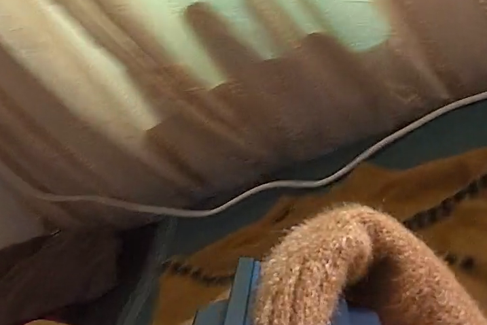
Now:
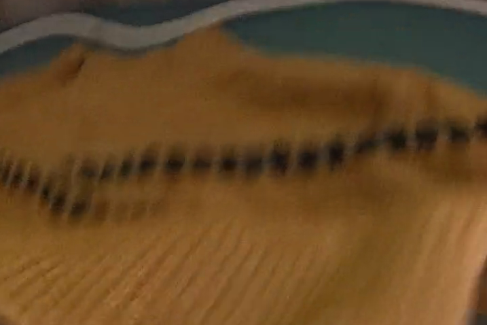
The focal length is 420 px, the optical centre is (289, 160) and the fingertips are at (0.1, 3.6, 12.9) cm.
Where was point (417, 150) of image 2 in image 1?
[482, 190]
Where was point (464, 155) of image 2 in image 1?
out of view
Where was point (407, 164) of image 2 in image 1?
[480, 199]
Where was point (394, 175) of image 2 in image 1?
[476, 207]
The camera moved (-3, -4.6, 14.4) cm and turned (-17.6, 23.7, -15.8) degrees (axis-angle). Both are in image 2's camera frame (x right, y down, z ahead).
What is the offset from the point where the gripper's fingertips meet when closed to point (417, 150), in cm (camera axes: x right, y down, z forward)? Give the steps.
In image 1: (482, 190)
Lens distortion: too large to triangulate
Depth ≈ 15.6 cm
Right of the camera = (x - centre x) · depth / focal length = (417 - 289) · 15.6 / 420 = 4.8 cm
Down from the camera = (y - centre y) · depth / focal length = (150 - 160) · 15.6 / 420 = -0.4 cm
From the fingertips = (right, down, depth) - fingertips = (4.8, -0.4, 15.6) - (0.1, 3.6, 12.9) = (4.7, -4.0, 2.7) cm
Between the fingers? no
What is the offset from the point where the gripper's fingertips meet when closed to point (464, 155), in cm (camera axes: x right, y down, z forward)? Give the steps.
In image 1: out of view, so can't triangulate
Depth ≈ 14.7 cm
Right of the camera ≈ 6.5 cm
Down from the camera ≈ -0.2 cm
From the fingertips = (right, down, depth) - fingertips = (6.5, -0.2, 14.7) - (0.1, 3.6, 12.9) = (6.4, -3.8, 1.8) cm
Between the fingers? no
